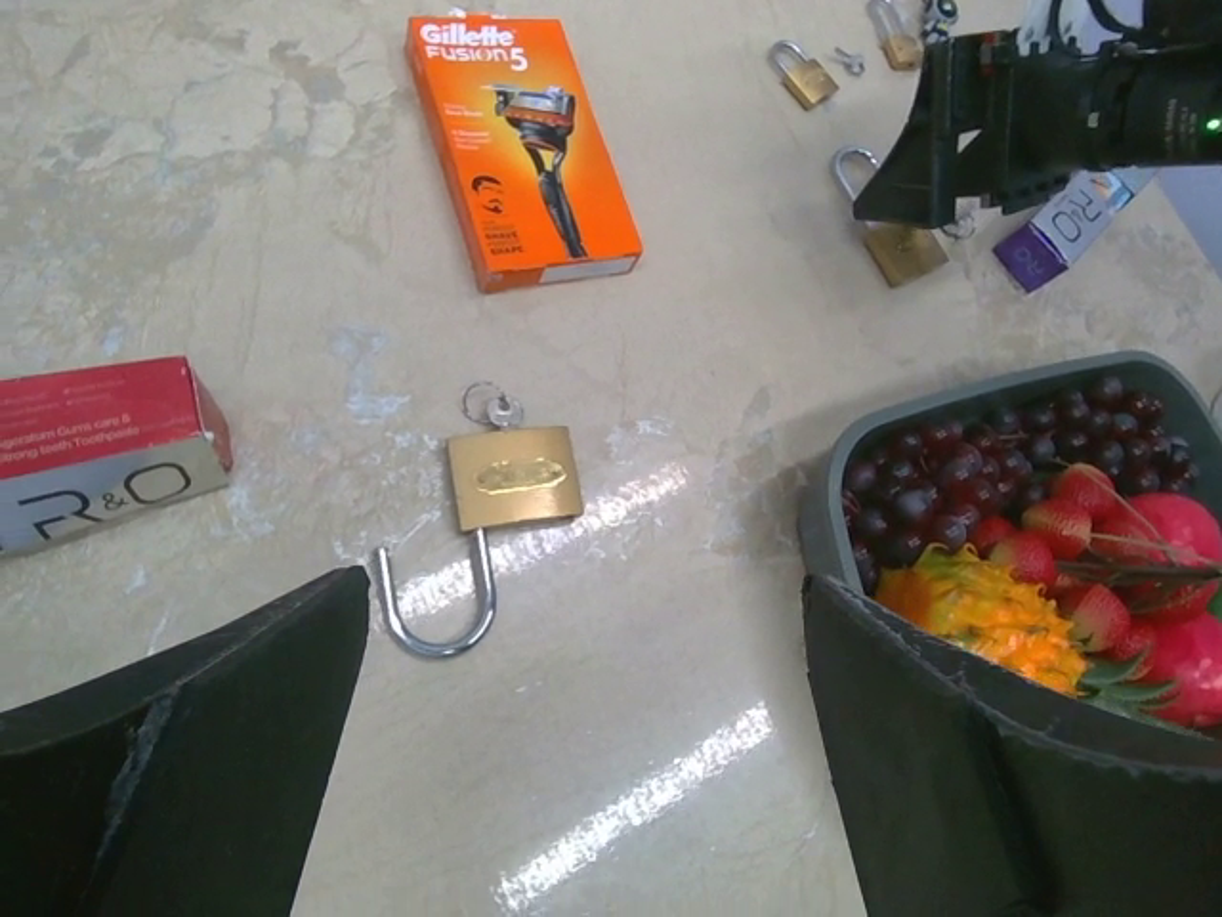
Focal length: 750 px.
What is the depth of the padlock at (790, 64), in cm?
61.0
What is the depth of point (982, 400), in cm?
46.9
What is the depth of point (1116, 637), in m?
0.42
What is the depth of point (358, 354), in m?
0.40
